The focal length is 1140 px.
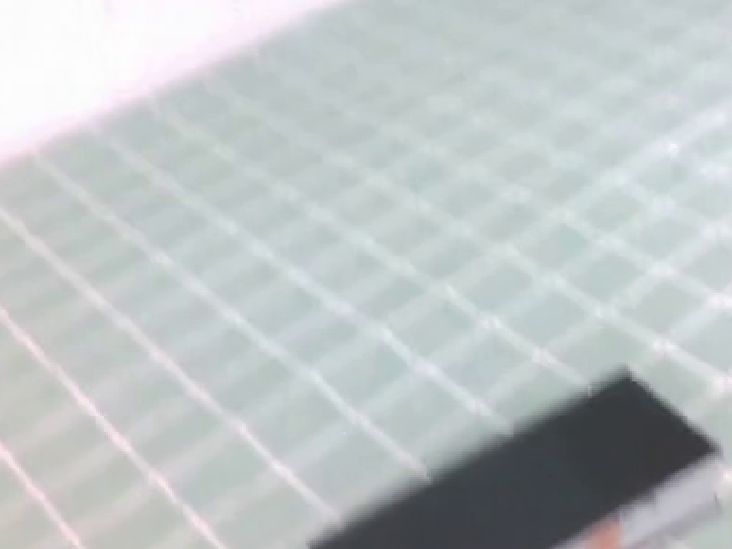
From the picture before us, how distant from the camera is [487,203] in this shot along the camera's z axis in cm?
67.5

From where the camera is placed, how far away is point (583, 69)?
769 millimetres

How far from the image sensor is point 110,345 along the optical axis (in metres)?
0.64

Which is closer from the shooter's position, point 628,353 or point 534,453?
point 534,453

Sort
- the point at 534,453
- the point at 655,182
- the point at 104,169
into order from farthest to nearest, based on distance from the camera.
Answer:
the point at 104,169
the point at 655,182
the point at 534,453

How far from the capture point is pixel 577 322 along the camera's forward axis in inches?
23.11

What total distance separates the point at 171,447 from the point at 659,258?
0.27 metres

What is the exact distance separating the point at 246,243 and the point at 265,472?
181mm

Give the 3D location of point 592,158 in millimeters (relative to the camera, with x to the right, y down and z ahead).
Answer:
(139, -71, 692)

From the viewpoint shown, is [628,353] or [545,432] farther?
[628,353]

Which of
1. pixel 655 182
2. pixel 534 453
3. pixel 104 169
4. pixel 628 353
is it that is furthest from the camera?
pixel 104 169

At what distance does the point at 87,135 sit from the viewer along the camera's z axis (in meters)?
0.81

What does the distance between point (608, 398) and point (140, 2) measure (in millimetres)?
478

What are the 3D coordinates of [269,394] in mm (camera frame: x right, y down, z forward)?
(-49, 61, 585)

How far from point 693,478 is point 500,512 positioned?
0.08 meters

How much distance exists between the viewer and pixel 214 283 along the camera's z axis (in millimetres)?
661

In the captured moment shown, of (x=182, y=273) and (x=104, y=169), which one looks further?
(x=104, y=169)

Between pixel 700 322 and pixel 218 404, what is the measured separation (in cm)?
24.6

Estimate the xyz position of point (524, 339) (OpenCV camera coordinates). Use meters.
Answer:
(0.081, 0.033, 0.584)

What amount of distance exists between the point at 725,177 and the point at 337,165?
0.786 feet

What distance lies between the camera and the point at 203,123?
0.80 meters

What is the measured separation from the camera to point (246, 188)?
72.9cm

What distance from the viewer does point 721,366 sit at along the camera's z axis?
0.55 metres
